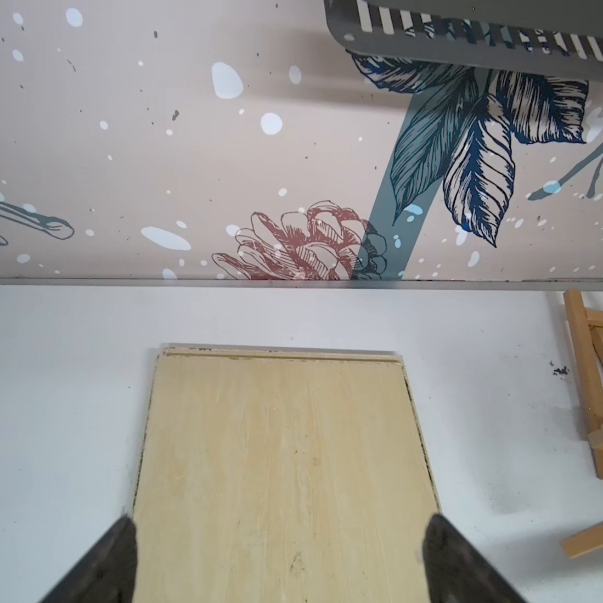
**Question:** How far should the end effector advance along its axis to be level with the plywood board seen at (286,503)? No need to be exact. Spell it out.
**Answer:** Eighteen centimetres.

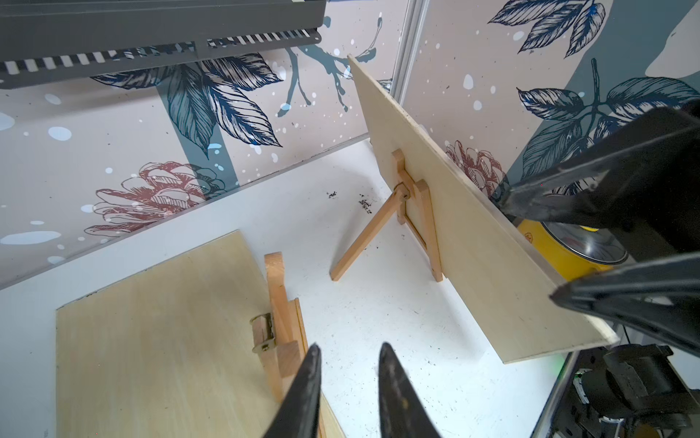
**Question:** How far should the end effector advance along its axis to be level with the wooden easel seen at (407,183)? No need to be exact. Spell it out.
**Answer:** Thirty centimetres.

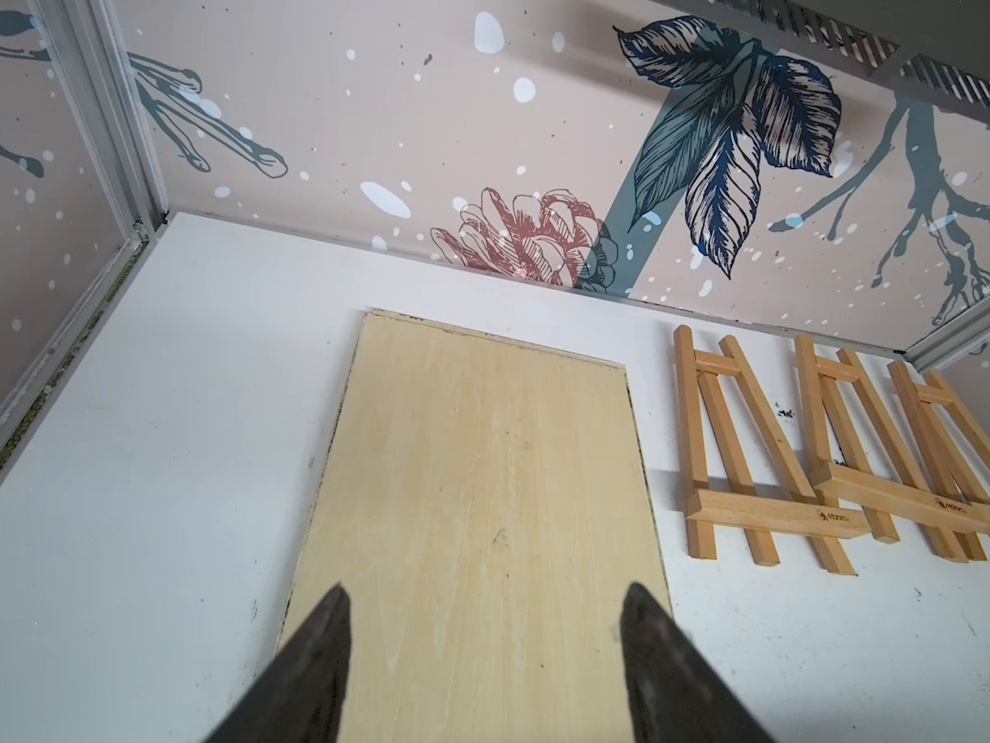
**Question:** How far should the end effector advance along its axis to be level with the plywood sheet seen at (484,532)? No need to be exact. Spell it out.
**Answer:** Twenty centimetres.

